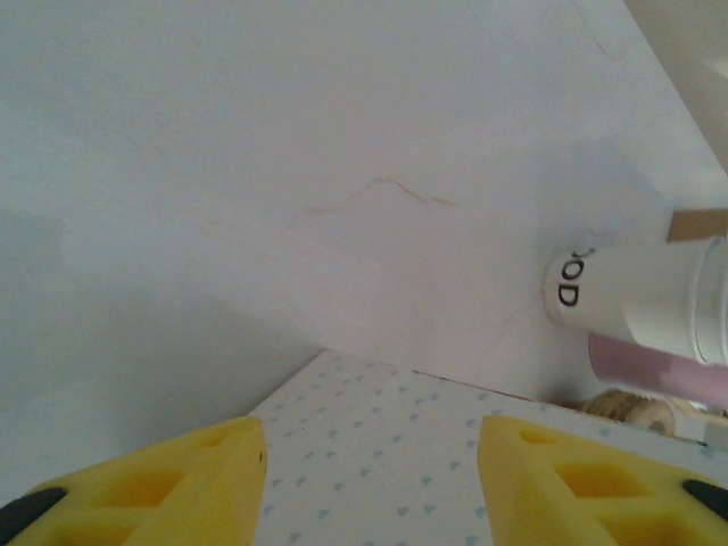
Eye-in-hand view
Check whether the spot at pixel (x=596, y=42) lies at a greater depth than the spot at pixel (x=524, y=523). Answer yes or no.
yes

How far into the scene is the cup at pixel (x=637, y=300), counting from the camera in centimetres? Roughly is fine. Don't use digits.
thirty centimetres

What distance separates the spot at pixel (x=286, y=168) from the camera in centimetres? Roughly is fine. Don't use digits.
twenty-two centimetres

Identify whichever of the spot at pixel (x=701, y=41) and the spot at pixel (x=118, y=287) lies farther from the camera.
the spot at pixel (x=701, y=41)

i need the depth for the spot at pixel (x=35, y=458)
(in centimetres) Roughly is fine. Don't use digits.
sixteen centimetres

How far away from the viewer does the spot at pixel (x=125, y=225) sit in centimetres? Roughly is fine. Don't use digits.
eighteen centimetres

